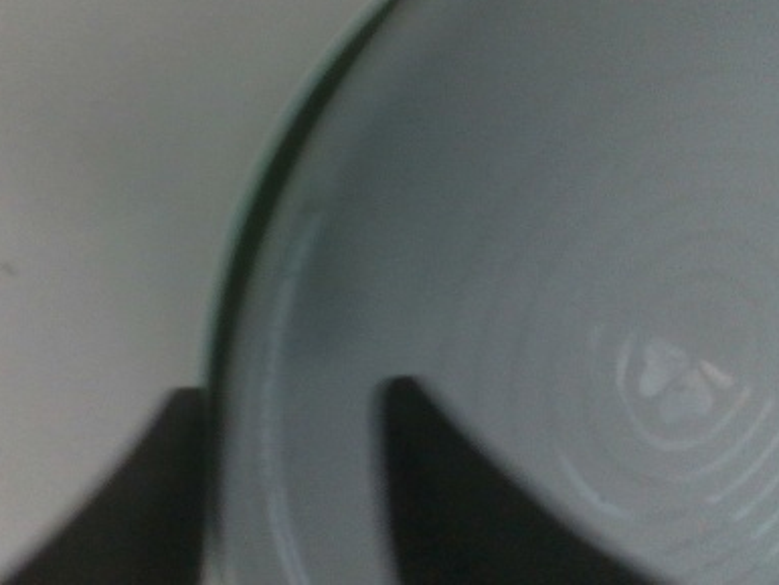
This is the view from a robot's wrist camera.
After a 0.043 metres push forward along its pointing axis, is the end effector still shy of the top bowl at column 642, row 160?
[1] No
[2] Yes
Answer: [2]
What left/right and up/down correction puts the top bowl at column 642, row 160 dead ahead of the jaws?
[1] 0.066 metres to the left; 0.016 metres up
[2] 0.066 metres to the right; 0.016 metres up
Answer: [2]
